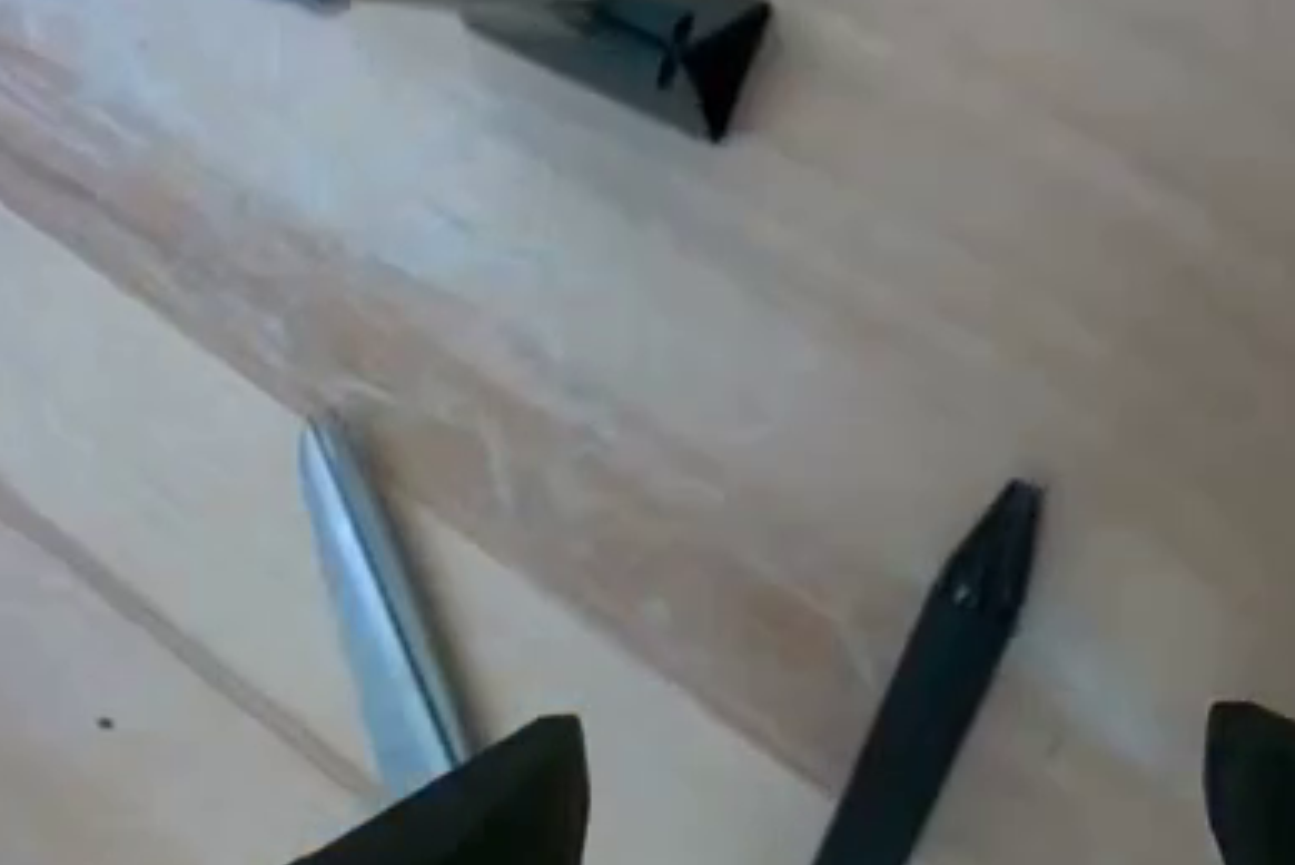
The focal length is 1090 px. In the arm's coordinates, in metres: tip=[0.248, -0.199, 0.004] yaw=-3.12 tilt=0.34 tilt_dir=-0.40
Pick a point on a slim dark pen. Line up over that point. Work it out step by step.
Slim dark pen: at (966, 622)
Going straight down, the gripper lands at: (898, 724)
Offset right in the picture ≈ 0.006 m
Offset up in the picture ≈ 0.012 m
Picture right, in the arm's axes = (cos(yaw), sin(yaw)) = (cos(-3.12), sin(-3.12)) = (-1.000, -0.022)
Picture up, in the arm's axes = (-sin(yaw), cos(yaw)) = (0.022, -1.000)
Move = offset right * picture right + offset up * picture up = 0.006 * (-1.000, -0.022) + 0.012 * (0.022, -1.000) = (-0.006, -0.012) m
Target = tip + move = (0.248, -0.199) + (-0.006, -0.012) = (0.242, -0.211) m
Length of the move = sqrt((-0.006)^2 + (-0.012)^2) = 0.013 m
Lined up before the move (within 0.02 m)? 0.013 < 0.02, so yes
